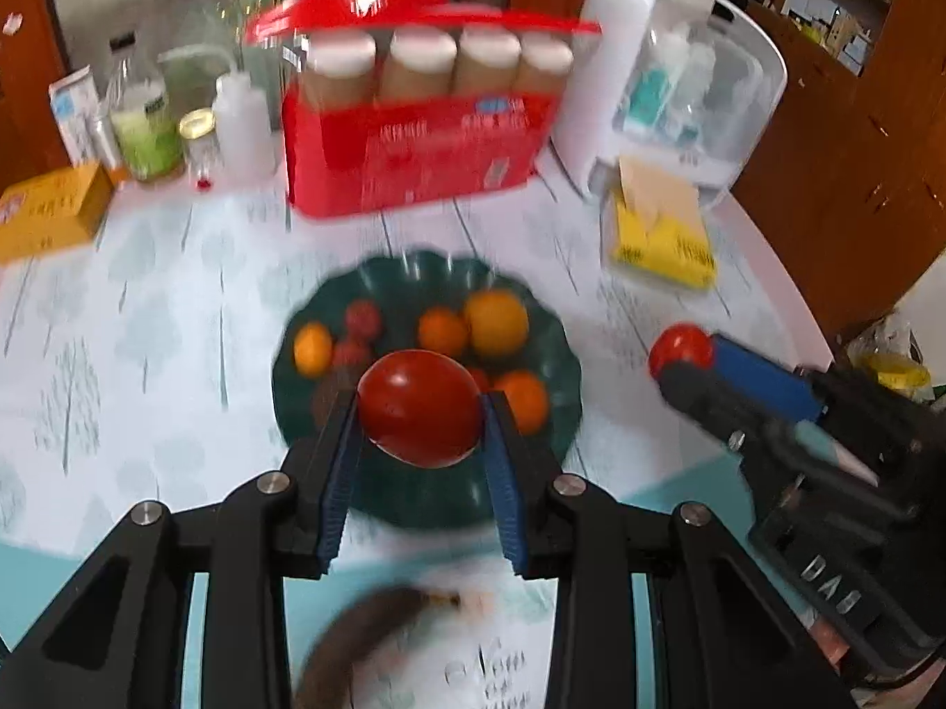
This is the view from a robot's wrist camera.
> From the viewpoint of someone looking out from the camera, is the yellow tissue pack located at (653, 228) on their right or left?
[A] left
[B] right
B
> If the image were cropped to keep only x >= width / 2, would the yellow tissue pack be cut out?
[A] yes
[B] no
B
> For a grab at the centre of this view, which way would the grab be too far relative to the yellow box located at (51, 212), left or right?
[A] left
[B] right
B
